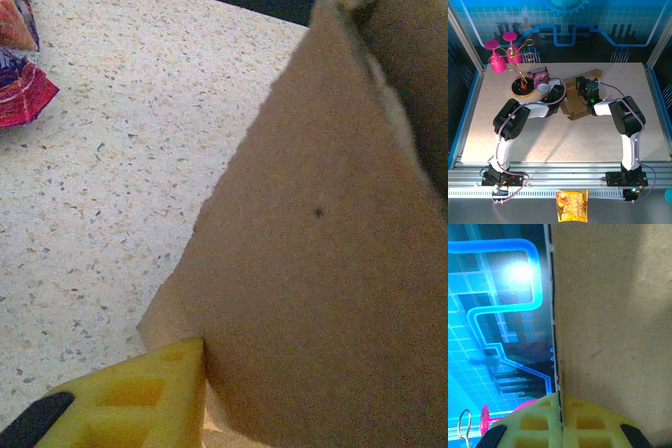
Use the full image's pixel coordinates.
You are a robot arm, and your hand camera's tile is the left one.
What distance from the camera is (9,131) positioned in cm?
17.9

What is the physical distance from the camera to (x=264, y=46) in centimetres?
28.4

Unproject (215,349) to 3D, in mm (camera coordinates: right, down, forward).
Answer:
(-2, 29, 83)

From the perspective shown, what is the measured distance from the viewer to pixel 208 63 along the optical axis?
251 mm

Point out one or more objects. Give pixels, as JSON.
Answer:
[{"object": "paper box", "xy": [338, 280]}]

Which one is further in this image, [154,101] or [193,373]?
[154,101]

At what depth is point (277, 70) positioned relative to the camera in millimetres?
272

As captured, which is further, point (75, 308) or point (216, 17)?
point (216, 17)

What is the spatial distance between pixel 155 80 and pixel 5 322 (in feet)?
0.524

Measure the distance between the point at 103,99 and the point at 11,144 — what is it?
0.056m

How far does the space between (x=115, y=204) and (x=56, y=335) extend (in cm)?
6.4

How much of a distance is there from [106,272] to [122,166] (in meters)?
0.059

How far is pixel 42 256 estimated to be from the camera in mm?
152

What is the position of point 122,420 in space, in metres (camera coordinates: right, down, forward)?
(-0.016, 0.031, 0.057)

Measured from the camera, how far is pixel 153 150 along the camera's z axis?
19.8 cm

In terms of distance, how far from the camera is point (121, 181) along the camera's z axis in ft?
0.596

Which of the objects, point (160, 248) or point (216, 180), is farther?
point (216, 180)

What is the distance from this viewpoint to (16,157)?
6.80 inches
